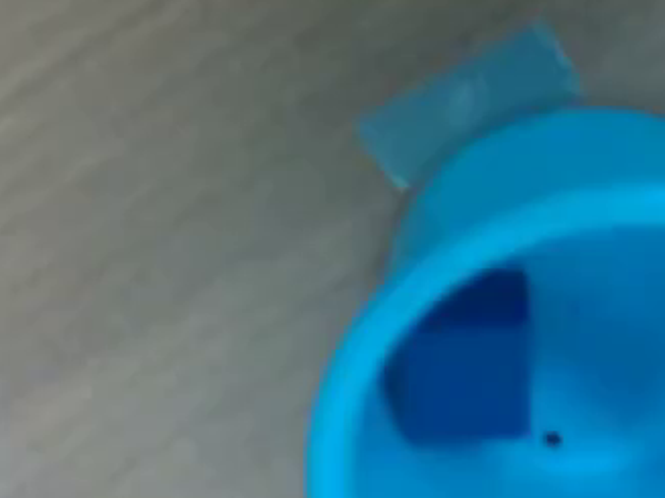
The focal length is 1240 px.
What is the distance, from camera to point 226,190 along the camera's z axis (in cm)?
26.0

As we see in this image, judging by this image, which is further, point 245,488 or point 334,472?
point 245,488

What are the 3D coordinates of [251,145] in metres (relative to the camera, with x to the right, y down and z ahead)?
(-0.017, -0.021, 0.256)

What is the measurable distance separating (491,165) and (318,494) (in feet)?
0.22

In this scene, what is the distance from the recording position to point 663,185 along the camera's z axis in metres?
0.18

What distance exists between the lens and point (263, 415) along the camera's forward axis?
281 millimetres

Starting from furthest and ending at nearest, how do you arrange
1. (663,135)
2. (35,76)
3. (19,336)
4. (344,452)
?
(19,336), (35,76), (663,135), (344,452)

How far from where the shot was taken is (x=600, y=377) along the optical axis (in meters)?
0.26

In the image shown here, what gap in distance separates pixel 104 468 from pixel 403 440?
0.266 ft

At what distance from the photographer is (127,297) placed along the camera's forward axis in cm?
27.2

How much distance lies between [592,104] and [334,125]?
5.2 cm

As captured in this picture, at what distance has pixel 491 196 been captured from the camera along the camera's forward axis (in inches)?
7.81

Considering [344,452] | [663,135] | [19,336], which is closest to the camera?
[344,452]

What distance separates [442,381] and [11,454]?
0.359 ft

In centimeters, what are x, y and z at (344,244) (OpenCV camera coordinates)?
(0.3, -0.1, 26.2)

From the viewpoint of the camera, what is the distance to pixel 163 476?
28.9cm

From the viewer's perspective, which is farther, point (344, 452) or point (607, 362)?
point (607, 362)

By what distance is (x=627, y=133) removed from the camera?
22.3cm

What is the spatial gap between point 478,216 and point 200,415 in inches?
4.57

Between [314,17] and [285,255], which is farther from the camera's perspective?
[285,255]

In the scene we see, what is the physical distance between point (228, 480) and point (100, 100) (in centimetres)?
9.2

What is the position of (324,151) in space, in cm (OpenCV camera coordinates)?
(-0.2, -2.0, 25.5)

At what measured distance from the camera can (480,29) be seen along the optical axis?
0.792 feet
